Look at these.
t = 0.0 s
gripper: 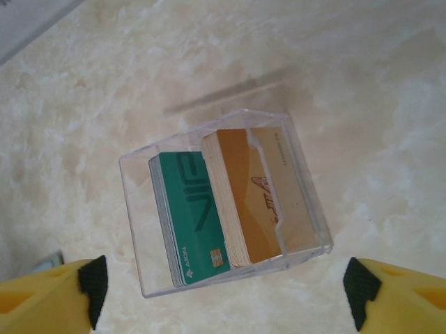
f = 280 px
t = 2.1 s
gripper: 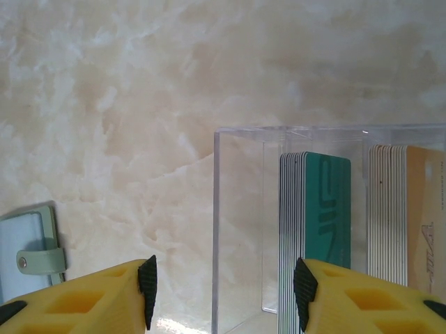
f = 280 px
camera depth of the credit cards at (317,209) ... 0.13 meters.
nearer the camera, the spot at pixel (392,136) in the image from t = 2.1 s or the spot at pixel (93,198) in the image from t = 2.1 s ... The spot at pixel (392,136) in the image from t = 2.1 s.
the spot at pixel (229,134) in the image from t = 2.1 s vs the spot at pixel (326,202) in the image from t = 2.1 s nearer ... The spot at pixel (326,202) in the image from t = 2.1 s.
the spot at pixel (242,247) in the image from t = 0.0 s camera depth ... 0.16 meters.
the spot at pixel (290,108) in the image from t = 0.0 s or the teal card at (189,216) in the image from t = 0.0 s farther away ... The spot at pixel (290,108) in the image from t = 0.0 s.
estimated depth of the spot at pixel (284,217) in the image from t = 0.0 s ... 0.18 meters.
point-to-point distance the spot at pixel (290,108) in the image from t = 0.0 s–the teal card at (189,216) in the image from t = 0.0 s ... 0.11 meters.
